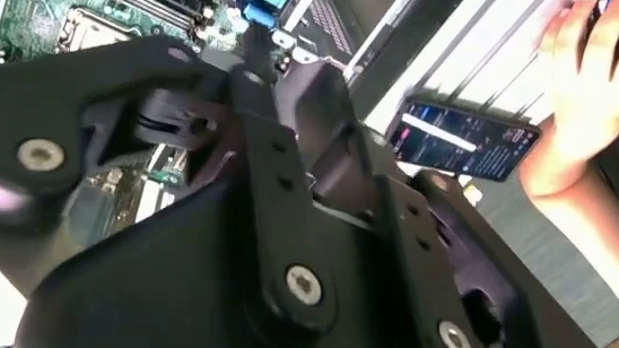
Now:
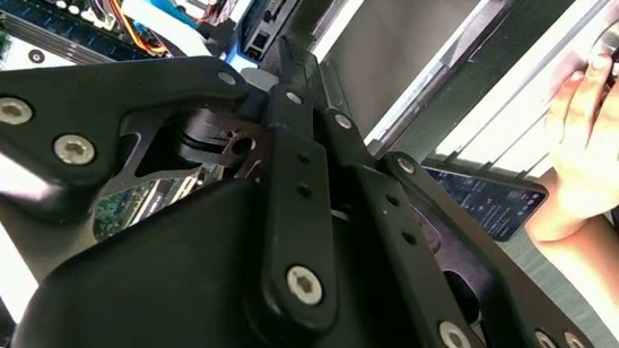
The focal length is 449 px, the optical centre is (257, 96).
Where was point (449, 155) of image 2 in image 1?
[450, 94]
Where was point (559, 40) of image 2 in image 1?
out of view
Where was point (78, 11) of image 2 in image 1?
out of view
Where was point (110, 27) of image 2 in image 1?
out of view
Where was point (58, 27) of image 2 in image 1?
out of view
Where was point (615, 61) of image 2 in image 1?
out of view
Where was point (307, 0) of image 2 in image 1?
out of view
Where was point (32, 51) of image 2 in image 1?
out of view
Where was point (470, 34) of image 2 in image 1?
out of view
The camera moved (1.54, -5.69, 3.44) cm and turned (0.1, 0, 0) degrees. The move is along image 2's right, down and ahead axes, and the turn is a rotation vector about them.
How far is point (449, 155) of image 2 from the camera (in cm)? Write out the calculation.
Same point in image 1: (450, 94)
Lens distortion: small
Corrected for the turn = (450, 94) rotated by (-0.1, 0, 0) degrees = (450, 95)
Parallax in y = 95 - 155 = -60 px
Pixels from centre = 95 - 96 = -1 px
Depth = (focal length × move down - pixels from centre × move ahead) / parallax = (449 × (-5.69) - (-1) × 3.44) / (-60) = (-2554.81 - (-3.44)) / (-60) = -2551.37 / (-60) = 42.5 cm
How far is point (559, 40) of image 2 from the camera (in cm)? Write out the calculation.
Same point in image 1: out of view, so can't triangulate
Estimated depth ≈ 36.3 cm
